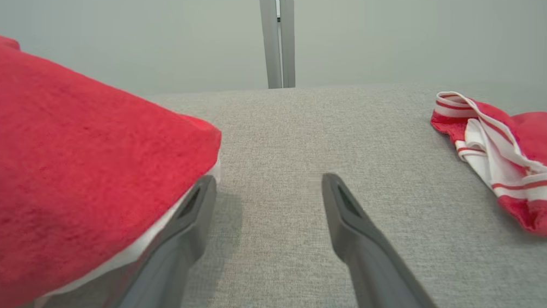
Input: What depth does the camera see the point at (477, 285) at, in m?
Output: I'd say 0.160 m.
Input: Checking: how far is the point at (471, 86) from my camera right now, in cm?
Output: Close to 39.6 cm.
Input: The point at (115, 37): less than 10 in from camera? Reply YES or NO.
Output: NO
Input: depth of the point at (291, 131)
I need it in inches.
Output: I'd estimate 11.8 in.
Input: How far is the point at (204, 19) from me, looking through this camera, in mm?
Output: Its depth is about 640 mm.
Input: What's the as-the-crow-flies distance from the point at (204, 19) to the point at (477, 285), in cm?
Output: That's roughly 68.9 cm.
